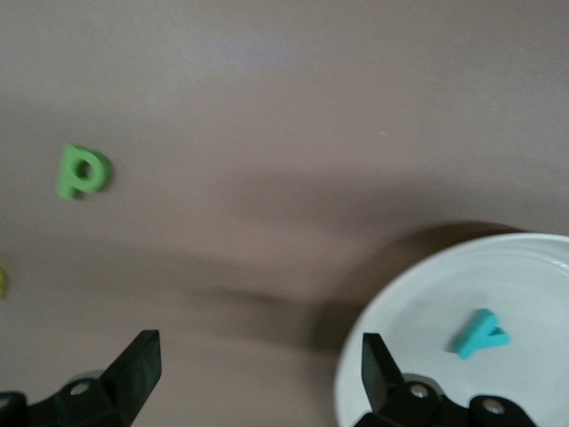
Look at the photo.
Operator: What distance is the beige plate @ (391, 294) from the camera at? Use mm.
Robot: Around 192 mm.
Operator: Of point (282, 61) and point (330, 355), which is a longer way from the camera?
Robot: Point (330, 355).
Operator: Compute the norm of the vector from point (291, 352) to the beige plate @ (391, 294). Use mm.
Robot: Around 84 mm.
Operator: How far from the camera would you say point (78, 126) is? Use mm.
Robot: Around 199 mm.
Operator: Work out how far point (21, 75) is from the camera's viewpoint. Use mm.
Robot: Around 193 mm.
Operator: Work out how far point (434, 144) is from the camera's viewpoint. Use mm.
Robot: Around 194 mm.
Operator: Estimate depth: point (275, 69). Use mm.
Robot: Around 187 mm.
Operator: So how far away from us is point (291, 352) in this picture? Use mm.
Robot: Around 232 mm.
